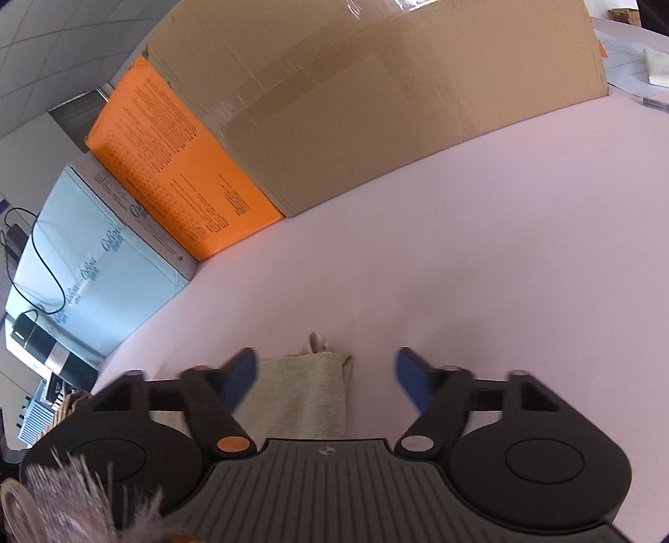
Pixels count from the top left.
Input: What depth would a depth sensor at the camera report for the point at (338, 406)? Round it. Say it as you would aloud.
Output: Sixteen centimetres.
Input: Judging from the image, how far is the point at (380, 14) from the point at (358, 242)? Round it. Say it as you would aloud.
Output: Twenty-one centimetres.
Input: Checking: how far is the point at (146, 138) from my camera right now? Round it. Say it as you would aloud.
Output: Thirty-three centimetres.
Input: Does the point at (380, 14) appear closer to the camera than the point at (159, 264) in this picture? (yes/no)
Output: Yes.
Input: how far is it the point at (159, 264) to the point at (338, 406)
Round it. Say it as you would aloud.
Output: Forty centimetres.
